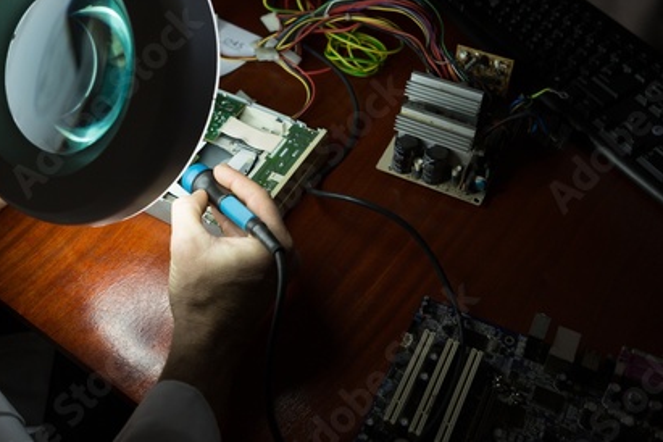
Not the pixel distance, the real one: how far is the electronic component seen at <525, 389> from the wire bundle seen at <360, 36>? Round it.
16 in
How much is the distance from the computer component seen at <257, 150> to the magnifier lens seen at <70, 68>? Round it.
10 in
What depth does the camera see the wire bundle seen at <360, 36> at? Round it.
40 in
